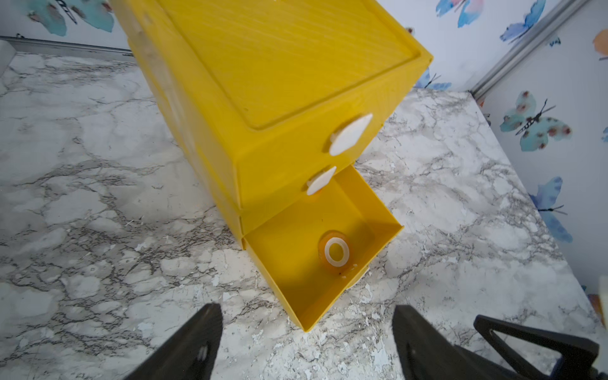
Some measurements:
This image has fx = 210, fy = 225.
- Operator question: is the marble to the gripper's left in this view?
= yes
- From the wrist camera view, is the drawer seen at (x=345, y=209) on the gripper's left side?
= no
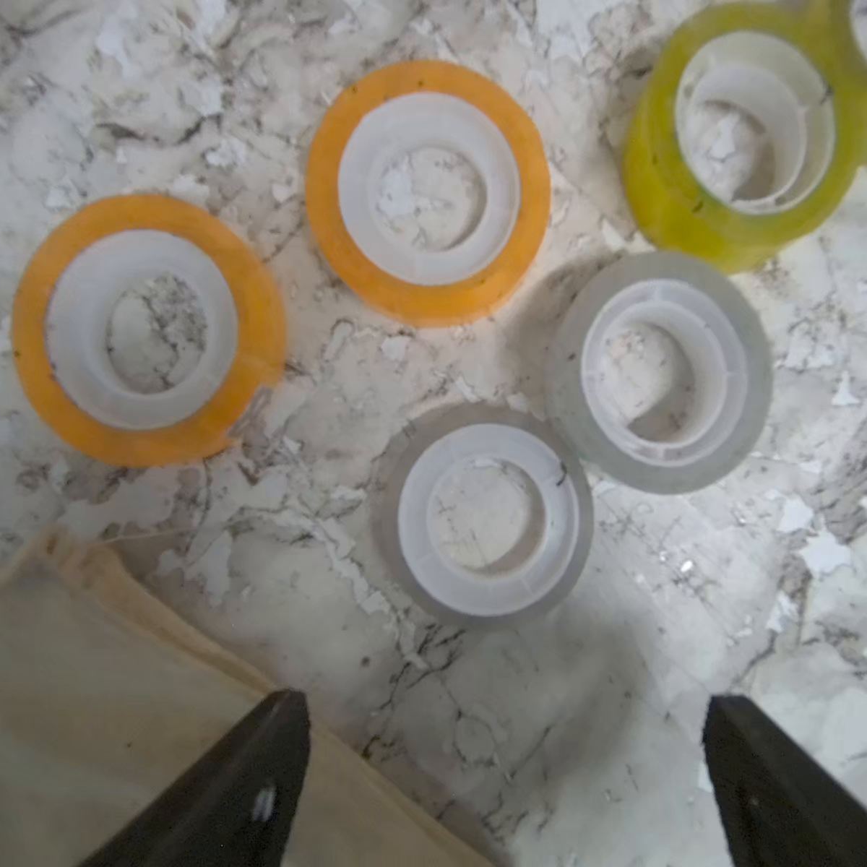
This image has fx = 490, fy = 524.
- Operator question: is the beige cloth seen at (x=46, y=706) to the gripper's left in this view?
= yes
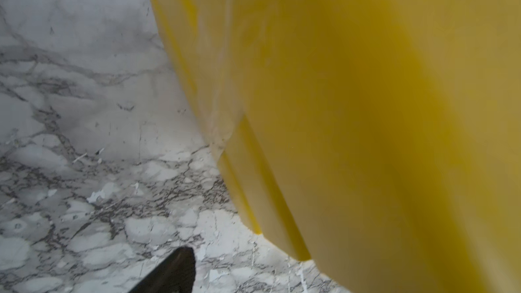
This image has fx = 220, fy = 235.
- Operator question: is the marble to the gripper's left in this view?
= yes
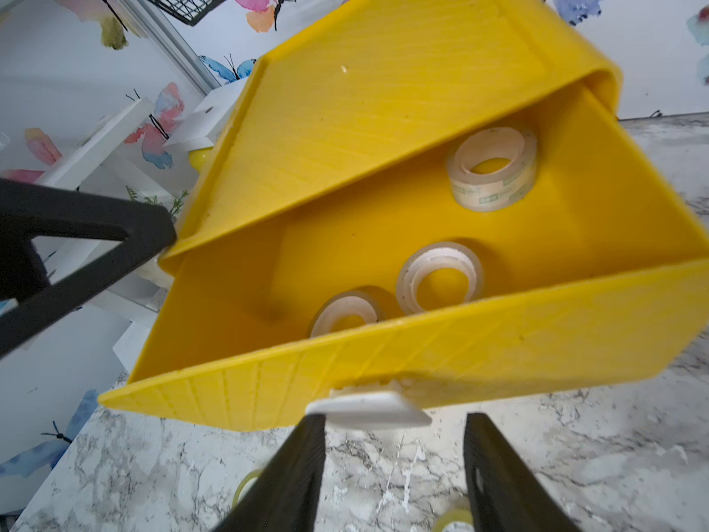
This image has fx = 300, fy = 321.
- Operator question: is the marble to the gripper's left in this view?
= no
